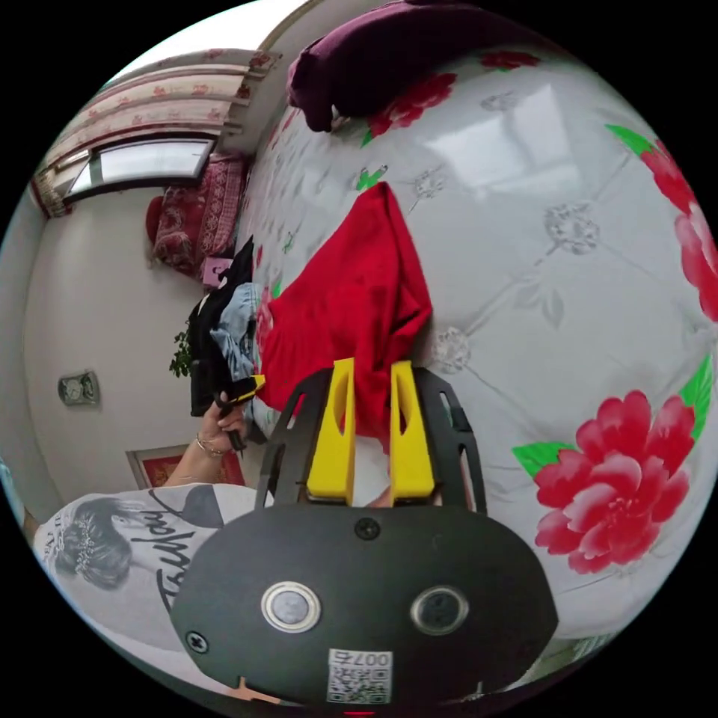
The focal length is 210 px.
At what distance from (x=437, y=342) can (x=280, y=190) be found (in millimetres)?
729

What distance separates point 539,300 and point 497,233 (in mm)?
60

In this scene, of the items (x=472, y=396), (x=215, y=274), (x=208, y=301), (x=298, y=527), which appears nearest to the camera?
(x=298, y=527)

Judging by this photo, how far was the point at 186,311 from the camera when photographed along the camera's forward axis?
5.896 ft

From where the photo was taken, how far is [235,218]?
4.547 ft

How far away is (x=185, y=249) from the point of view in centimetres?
132.5

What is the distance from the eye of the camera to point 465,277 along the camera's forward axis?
14.5 centimetres

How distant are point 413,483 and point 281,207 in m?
0.71

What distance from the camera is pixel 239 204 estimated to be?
136.8 cm

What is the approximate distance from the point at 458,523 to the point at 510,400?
0.12 meters

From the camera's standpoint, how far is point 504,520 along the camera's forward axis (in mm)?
118

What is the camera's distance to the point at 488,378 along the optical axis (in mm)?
138

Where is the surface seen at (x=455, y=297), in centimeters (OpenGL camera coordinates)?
(8.1, 5.6, -15.4)

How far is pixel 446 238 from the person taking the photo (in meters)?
0.15

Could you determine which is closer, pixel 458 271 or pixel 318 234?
pixel 458 271

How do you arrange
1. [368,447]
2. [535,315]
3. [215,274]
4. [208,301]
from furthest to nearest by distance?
[215,274], [208,301], [368,447], [535,315]

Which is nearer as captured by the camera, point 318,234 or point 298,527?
point 298,527

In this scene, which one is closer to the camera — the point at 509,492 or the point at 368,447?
the point at 509,492

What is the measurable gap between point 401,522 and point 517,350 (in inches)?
5.30

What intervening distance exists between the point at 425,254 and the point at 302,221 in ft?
1.08

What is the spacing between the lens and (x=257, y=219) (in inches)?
30.85

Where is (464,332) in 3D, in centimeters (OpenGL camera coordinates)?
(8.5, 2.6, -15.1)

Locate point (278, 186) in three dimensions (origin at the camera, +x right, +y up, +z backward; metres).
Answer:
(-0.275, 0.636, -0.552)
